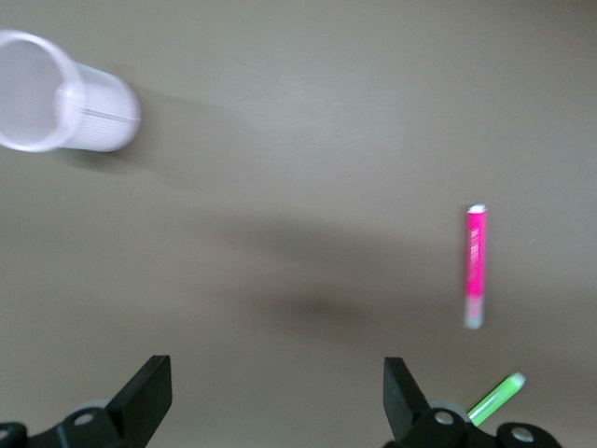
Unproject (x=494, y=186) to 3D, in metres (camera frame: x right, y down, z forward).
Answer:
(0.201, -0.044, 0.374)

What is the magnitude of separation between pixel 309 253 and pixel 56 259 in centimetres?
28.6

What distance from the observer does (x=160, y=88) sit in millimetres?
370

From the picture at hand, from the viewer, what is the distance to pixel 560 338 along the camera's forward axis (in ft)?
1.31

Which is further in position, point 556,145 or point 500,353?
point 500,353

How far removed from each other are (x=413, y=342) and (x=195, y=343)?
0.817ft

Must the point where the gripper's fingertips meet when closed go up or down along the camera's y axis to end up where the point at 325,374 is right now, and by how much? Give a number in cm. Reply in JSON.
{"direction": "down", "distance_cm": 10.7}

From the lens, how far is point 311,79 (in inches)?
14.31

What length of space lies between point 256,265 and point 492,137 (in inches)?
11.01

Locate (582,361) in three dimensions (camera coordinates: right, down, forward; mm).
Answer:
(315, 150, 402)

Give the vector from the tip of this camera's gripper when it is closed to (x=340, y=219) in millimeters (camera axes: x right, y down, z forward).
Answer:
(52, -71, 221)

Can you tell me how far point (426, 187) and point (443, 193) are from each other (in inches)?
0.75

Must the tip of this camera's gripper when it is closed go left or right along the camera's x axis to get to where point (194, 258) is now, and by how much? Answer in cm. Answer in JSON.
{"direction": "left", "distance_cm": 10.8}

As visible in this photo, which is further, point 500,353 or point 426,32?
point 500,353

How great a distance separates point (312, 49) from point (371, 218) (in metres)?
0.18

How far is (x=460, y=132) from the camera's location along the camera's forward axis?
0.37 metres

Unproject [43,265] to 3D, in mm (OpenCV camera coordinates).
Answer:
(-293, 43, 407)

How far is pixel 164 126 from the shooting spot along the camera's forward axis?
37.6 cm

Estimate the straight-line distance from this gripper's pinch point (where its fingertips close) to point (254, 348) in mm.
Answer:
265

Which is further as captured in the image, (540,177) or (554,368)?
(554,368)

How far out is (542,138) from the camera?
1.195 ft

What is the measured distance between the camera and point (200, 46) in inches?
14.25

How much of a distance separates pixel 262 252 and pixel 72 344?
0.835ft

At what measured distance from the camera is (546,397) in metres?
0.41

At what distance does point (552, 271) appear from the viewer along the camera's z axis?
0.39 m
